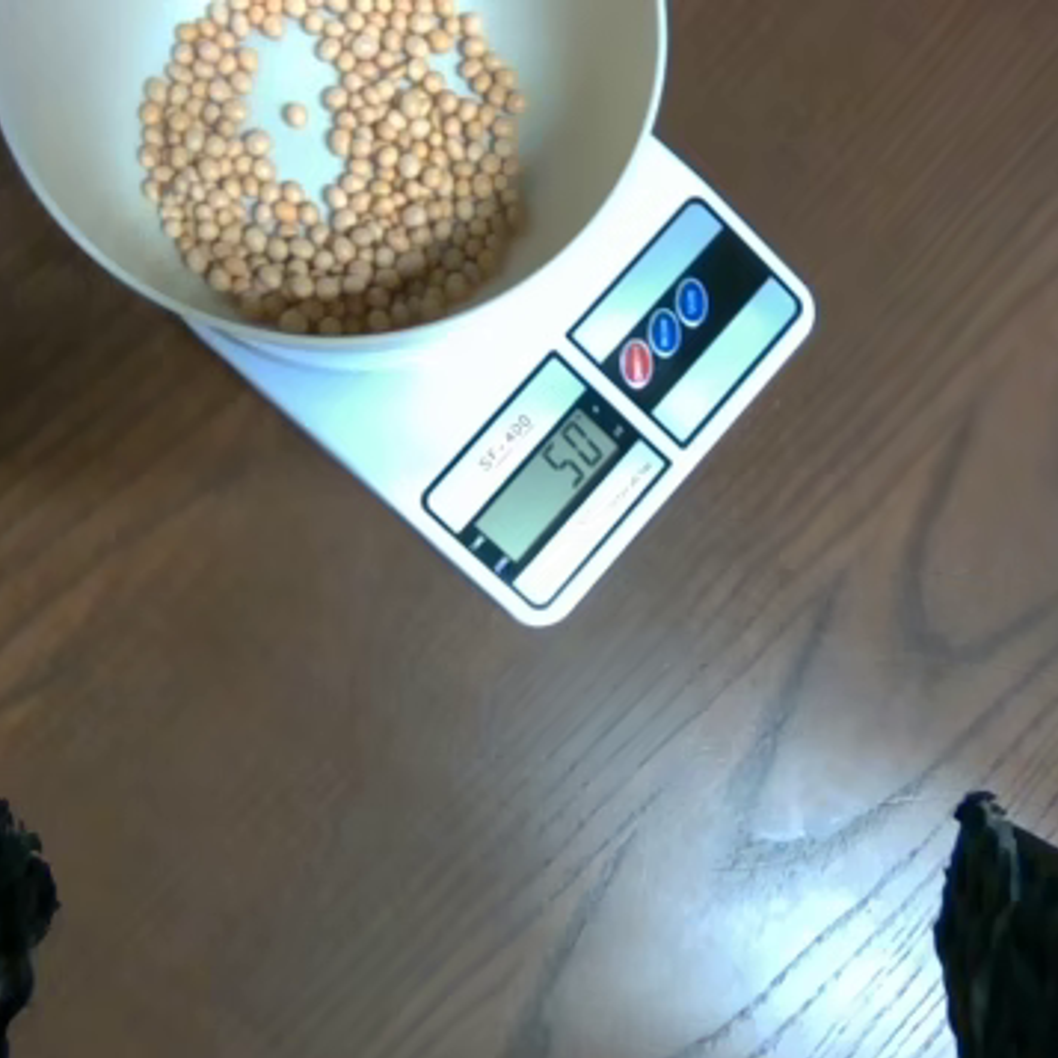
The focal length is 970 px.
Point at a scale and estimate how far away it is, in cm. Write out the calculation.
Pixel: (531, 440)
Opposite edges: (369, 485), (669, 152)
Span in pixels = √((669 - 369)² + (485 - 152)²) = 448 px
Actual span ≈ 15.0 cm
Depth = focal length · actual span / span in pixels = 970 · 15.0 / 448 = 32.5 cm
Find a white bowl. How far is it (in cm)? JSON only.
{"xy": [75, 54], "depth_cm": 25.3}
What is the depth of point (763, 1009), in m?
0.328
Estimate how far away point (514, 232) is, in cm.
29.0
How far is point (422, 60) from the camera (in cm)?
29.6
